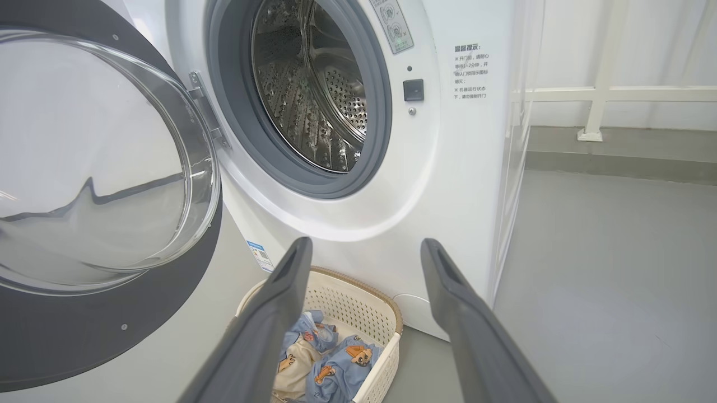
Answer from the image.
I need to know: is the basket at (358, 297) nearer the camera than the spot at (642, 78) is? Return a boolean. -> true
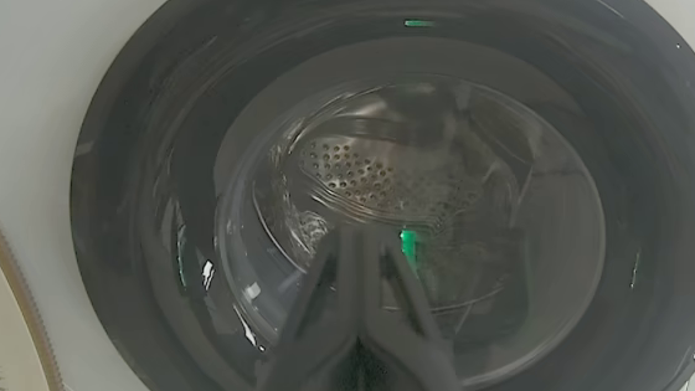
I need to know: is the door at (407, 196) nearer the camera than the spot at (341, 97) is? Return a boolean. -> false
